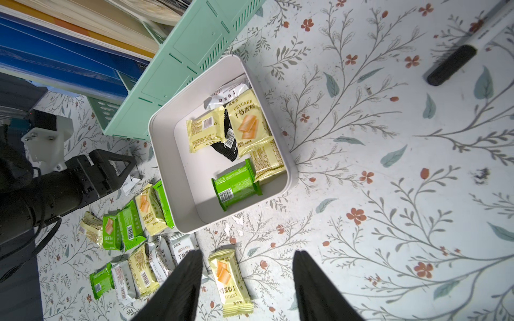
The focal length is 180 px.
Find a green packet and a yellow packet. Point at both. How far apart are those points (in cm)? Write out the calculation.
Green packet: at (132, 237), depth: about 36.0 cm
Yellow packet: at (206, 128), depth: about 28.5 cm
Difference across the image: about 25.3 cm
Depth difference = 36.0 - 28.5 = 7.5 cm
Total distance = sqrt(difference across the image^2 + depth difference^2) = sqrt(25.3^2 + 7.5^2) = 26.4 cm
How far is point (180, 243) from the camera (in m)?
0.312
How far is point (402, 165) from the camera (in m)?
0.207
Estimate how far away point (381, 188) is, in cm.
21.4
